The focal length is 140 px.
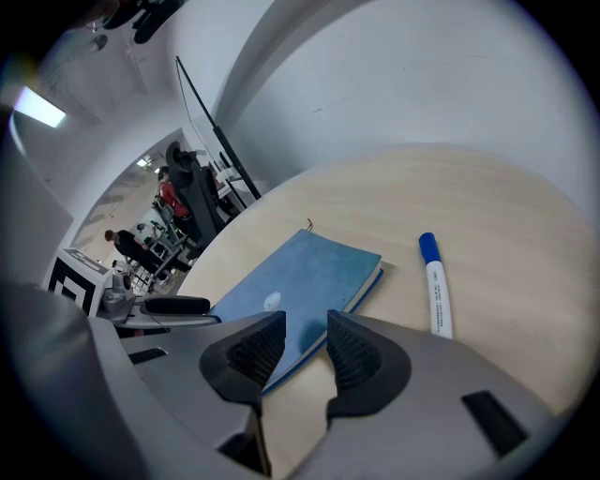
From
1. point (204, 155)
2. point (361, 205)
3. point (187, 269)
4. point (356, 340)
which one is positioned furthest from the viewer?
point (204, 155)

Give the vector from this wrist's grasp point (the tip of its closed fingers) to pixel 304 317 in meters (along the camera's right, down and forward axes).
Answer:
(0.010, 0.022, 0.022)

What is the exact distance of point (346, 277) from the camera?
140mm

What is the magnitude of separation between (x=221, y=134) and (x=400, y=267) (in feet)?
3.172

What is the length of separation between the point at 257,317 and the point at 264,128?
1.371 meters

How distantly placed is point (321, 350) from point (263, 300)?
90mm

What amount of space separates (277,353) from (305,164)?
112.6cm

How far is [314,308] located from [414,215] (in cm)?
18.8

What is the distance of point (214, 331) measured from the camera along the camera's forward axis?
5.7 cm

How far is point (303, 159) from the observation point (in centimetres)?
97.3

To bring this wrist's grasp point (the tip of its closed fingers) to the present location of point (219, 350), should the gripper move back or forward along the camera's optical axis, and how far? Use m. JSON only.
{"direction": "back", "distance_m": 0.062}

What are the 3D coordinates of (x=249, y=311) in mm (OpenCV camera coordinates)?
(-64, 89, 160)

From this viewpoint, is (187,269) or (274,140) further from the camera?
(274,140)

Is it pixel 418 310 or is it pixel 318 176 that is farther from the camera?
pixel 318 176

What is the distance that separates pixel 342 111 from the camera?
0.529m

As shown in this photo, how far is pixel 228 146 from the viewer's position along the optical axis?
0.670m

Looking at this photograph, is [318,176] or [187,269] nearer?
[318,176]

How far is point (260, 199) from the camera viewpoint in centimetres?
57.9

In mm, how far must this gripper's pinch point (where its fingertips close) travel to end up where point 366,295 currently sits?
74

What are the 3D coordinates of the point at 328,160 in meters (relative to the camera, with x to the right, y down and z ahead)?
(0.172, -0.510, 0.828)

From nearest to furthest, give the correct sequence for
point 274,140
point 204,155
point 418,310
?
point 418,310
point 274,140
point 204,155

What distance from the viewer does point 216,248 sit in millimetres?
395

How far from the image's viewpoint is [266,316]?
3.51 inches

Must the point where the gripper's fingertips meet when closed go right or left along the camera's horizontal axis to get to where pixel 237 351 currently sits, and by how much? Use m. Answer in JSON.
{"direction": "left", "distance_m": 0.022}

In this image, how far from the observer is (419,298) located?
10.1cm

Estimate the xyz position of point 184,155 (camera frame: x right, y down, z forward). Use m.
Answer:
(-0.572, -0.417, 0.511)

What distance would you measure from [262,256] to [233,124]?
5.804ft
